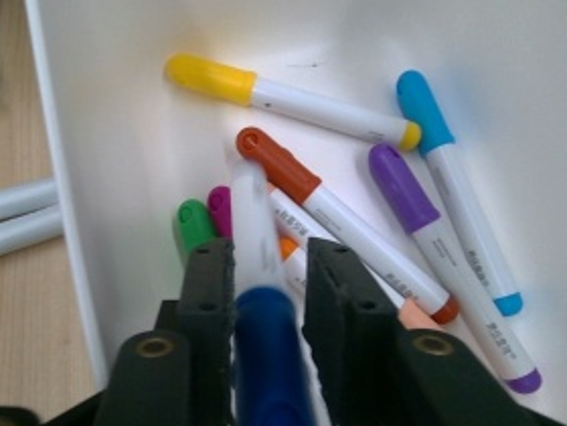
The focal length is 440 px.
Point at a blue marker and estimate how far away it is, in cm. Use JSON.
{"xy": [416, 98], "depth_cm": 22.9}
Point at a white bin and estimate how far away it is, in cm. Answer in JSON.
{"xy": [541, 67], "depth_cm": 18.2}
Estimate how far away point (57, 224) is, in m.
0.212
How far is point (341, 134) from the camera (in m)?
0.239
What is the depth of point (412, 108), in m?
0.230
